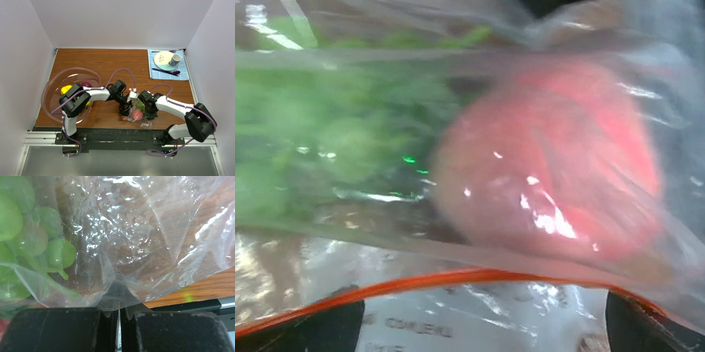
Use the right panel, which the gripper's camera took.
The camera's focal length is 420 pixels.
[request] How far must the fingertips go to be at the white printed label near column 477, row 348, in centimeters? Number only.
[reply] 2.5
